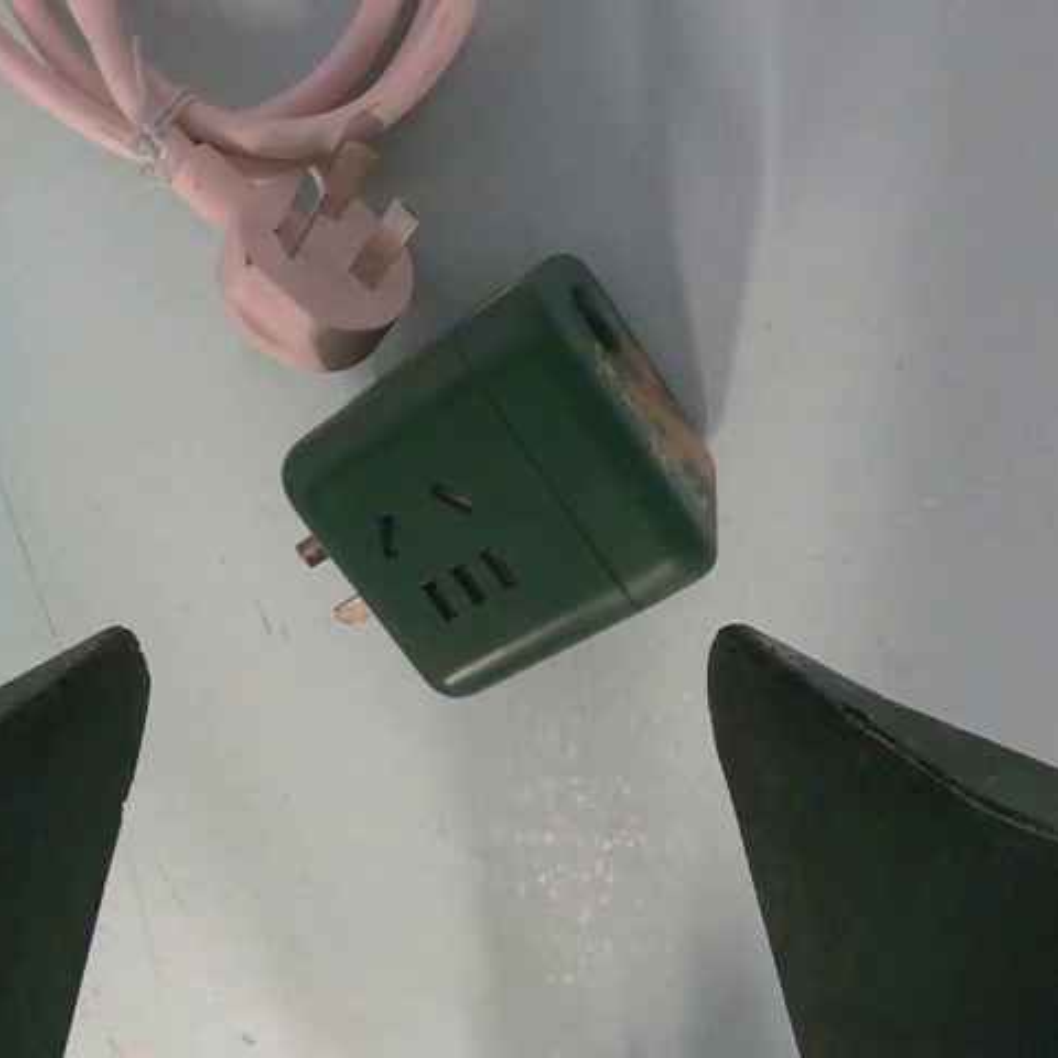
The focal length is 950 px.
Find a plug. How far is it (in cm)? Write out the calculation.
Position in the image: (499, 490)
Endpoints: (409, 360), (591, 633)
Span in the image = √((591 - 409)² + (633 - 360)²) = 328 px
Real span ≈ 5.5 cm
Distance from the camera = focal length · real span / span in the image = 950 · 5.5 / 328 = 15.9 cm
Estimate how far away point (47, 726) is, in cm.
11.3
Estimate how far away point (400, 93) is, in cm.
17.1
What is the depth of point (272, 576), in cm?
24.1
